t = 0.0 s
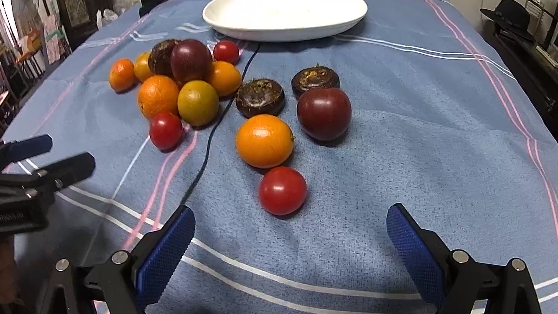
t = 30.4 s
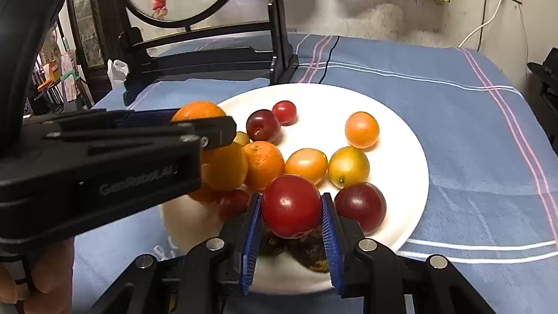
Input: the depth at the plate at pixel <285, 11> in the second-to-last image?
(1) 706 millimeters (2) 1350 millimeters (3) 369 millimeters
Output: (3) 369 millimeters
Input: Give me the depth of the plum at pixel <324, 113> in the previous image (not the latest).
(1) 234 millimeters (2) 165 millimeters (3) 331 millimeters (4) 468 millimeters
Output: (2) 165 millimeters
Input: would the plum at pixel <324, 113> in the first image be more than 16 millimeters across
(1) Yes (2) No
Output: (1) Yes
